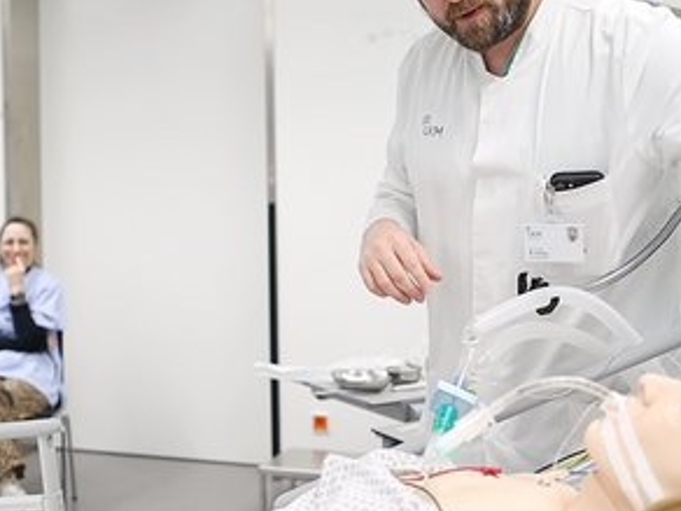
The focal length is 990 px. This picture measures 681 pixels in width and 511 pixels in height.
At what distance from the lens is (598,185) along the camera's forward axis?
1487 millimetres

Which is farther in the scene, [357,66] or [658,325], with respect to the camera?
[357,66]

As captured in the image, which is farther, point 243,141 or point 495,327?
point 243,141

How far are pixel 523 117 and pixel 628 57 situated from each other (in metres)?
0.18

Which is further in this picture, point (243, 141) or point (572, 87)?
point (243, 141)

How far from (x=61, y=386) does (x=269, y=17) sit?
172cm

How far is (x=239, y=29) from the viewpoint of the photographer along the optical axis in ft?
14.2

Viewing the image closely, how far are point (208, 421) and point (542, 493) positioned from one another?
3443 millimetres

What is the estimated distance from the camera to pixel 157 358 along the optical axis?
180 inches

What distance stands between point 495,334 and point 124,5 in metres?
3.48

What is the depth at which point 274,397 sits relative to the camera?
4309mm

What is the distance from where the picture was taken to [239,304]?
175 inches

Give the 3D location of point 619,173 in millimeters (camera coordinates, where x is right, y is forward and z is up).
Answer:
(417, 1524, 124)

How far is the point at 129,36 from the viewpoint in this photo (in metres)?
4.48

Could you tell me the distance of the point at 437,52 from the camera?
5.68 feet

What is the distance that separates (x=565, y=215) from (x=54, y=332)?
9.15 ft

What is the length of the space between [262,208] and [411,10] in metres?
1.09

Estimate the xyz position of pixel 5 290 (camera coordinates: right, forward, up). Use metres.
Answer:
(-1.33, 3.88, -0.14)

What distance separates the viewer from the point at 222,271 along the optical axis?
14.6 ft

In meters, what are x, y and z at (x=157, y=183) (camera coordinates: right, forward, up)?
(-0.84, 4.51, 0.33)

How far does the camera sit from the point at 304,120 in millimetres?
4081
